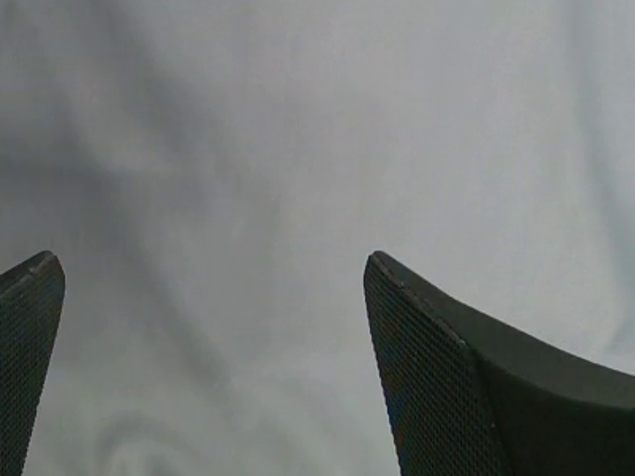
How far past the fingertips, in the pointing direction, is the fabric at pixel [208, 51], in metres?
0.071 metres in the pointing direction.
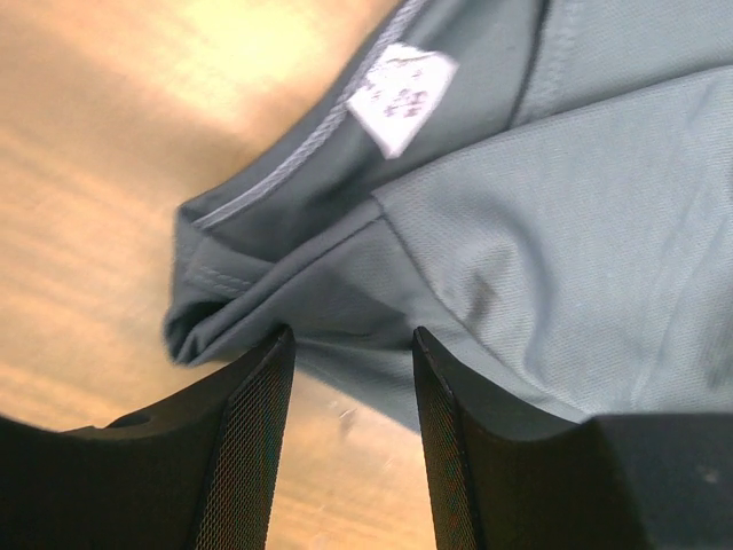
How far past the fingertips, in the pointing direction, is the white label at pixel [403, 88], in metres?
0.053 metres in the pointing direction.
